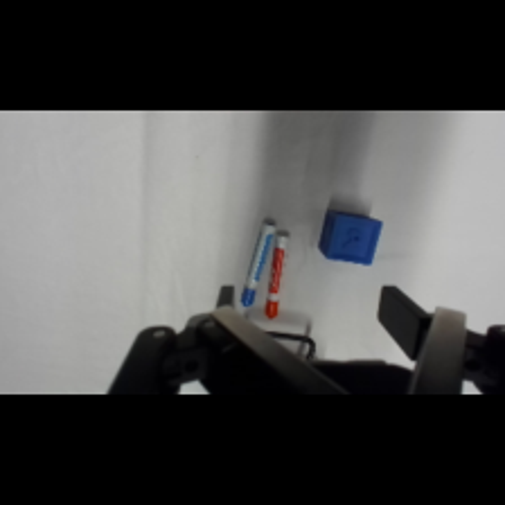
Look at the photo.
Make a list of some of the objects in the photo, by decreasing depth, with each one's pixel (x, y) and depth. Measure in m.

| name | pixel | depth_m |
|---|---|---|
| red marker | [280, 244] | 0.364 |
| blue and white marker | [267, 237] | 0.361 |
| blue cube | [346, 237] | 0.317 |

